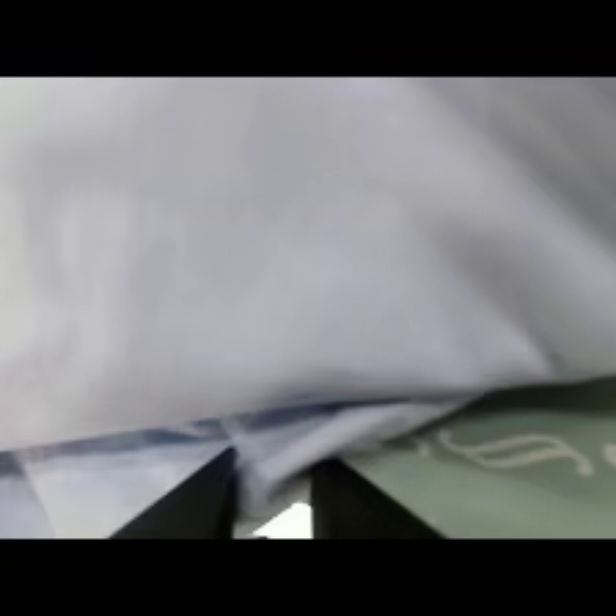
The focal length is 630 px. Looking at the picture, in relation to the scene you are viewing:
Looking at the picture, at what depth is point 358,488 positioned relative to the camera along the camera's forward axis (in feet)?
0.526

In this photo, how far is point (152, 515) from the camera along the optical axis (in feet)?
0.465

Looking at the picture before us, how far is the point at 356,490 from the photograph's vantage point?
156 mm

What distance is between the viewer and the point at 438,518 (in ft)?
0.714

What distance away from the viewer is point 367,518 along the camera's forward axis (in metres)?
0.142

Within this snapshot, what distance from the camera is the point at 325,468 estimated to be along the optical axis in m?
0.173

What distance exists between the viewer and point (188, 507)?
0.146 m
